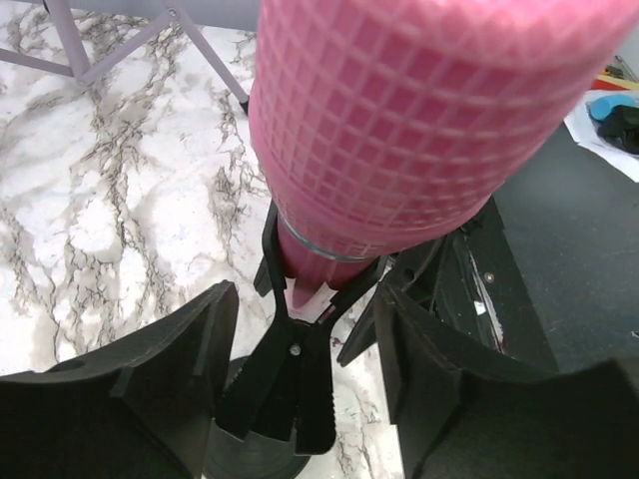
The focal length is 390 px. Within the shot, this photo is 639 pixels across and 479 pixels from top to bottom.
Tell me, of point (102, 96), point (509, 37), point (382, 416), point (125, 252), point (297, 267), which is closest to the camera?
point (509, 37)

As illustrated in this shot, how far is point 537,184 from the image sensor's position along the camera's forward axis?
1.862 ft

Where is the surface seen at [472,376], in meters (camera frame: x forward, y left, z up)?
(0.063, -0.024, -0.021)

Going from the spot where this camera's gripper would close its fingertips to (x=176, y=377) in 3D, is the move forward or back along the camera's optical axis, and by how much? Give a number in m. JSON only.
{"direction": "back", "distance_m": 0.062}

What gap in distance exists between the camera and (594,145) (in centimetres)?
63.4

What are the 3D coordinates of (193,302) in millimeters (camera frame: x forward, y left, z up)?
(120, 40, -18)

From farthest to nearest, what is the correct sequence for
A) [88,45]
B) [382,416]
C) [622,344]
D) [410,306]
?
[88,45]
[622,344]
[382,416]
[410,306]

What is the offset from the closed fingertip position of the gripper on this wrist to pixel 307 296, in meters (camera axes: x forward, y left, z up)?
(0.062, 0.002, -0.009)

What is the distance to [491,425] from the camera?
5.3 cm

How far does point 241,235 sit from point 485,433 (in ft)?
1.291

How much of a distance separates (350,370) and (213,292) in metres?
0.274

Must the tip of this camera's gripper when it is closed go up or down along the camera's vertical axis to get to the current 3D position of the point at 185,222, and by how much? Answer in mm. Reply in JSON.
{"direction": "up", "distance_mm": 43}

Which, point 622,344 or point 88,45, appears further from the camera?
point 88,45

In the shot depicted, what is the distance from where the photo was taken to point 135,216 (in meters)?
0.416

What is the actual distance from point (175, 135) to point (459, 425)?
500 millimetres

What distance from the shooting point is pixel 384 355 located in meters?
0.132

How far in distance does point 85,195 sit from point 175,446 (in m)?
0.409

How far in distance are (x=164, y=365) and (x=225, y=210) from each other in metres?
0.375

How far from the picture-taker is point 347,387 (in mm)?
367

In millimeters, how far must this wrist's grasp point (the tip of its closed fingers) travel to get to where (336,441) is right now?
247

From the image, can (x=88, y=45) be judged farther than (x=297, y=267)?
Yes

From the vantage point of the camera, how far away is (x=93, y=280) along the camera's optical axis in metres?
0.371

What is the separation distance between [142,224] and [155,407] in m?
0.375

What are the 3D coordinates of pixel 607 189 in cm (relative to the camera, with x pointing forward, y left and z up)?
(59.0, -43.4, 8.4)

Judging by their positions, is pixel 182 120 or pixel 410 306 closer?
pixel 410 306

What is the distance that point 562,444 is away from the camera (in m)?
0.041

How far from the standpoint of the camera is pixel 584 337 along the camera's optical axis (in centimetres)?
44.6
